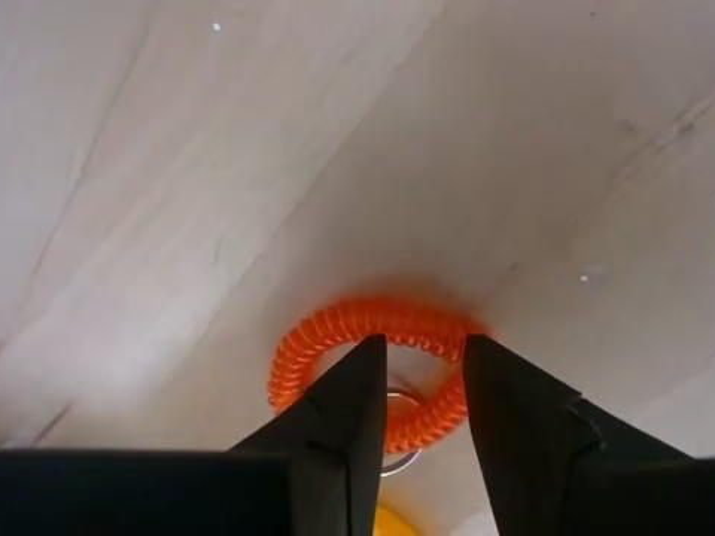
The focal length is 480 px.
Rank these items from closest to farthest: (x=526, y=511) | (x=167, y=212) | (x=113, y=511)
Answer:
(x=113, y=511) → (x=526, y=511) → (x=167, y=212)

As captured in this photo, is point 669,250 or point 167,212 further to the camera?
point 167,212

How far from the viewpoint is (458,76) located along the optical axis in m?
0.094

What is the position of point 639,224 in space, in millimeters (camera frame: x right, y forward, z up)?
(58, 96, 9)

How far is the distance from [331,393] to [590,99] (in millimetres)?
72

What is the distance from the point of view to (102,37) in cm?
10.7

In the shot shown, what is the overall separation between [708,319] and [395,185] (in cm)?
7.4

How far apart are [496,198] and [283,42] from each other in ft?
0.178

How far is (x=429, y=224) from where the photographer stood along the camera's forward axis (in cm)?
10.7

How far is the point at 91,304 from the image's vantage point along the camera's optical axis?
0.138 metres

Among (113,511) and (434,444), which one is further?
(434,444)

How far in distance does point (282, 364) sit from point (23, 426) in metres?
0.105

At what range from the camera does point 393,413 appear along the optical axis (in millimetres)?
125

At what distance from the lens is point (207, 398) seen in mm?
142

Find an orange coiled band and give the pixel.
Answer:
[332, 331]

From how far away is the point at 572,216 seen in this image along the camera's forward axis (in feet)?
0.325

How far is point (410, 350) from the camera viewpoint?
119mm

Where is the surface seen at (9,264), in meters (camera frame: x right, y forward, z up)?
(-0.097, 0.139, 0.001)
